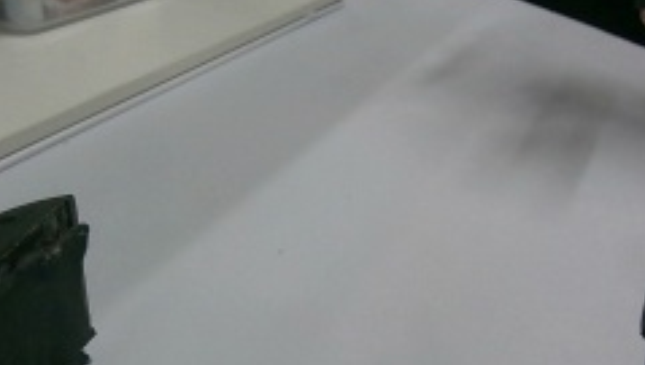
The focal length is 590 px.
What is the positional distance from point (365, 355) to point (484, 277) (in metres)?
0.073

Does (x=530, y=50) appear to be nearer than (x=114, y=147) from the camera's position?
No

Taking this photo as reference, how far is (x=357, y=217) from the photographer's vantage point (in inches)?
10.45

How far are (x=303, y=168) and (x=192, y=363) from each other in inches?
4.80

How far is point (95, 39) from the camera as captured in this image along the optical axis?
31.8 cm

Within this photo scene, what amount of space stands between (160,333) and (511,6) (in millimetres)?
475

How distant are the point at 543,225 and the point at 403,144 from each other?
8.4 centimetres

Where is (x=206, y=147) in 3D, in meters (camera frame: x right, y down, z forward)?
(-0.057, -0.017, 0.285)

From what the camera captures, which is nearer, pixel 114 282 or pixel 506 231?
pixel 114 282

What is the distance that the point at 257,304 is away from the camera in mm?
214

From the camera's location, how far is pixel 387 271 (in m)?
0.241

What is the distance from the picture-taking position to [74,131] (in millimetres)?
269

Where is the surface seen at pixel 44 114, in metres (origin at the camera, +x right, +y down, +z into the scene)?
(-0.122, -0.030, 0.256)

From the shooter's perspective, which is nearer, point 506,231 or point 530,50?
point 506,231

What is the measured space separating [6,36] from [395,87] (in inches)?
8.77

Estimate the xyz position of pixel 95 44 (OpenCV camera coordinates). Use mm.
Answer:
(-121, -73, 313)

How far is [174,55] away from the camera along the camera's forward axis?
322 mm

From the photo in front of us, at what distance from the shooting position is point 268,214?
25.5 cm

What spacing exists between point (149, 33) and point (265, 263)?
0.174 m

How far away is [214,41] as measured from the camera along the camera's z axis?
0.344 m

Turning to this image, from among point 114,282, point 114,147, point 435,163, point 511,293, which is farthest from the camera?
point 435,163

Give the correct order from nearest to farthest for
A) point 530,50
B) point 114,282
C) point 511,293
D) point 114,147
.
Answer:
point 114,282 < point 511,293 < point 114,147 < point 530,50

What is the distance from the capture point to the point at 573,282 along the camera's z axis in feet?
0.850
